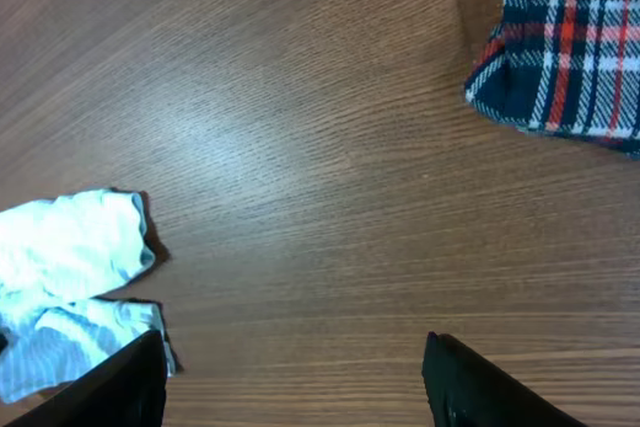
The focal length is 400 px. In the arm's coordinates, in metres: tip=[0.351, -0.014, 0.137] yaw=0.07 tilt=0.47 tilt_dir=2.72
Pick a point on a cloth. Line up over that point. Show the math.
Cloth: at (58, 250)
Going straight down, the gripper lands at: (411, 215)
Gap right in the image ≈ -0.325 m
Gap up in the image ≈ -0.067 m
Image right, in the arm's axes = (cos(yaw), sin(yaw)) = (cos(0.07), sin(0.07)) = (0.998, 0.070)
Image up, in the arm's axes = (-sin(yaw), cos(yaw)) = (-0.070, 0.998)
Move = gap right · image right + gap up · image up = -0.325 · (0.998, 0.070) + (-0.067) · (-0.070, 0.998) = (-0.320, -0.090) m
Target = tip + move = (0.351, -0.014) + (-0.320, -0.090) = (0.031, -0.104) m
Distance to move = √((-0.320)² + (-0.090)²) = 0.332 m
Lined up already (within 0.02 m)? 0.332 ≥ 0.02, so no
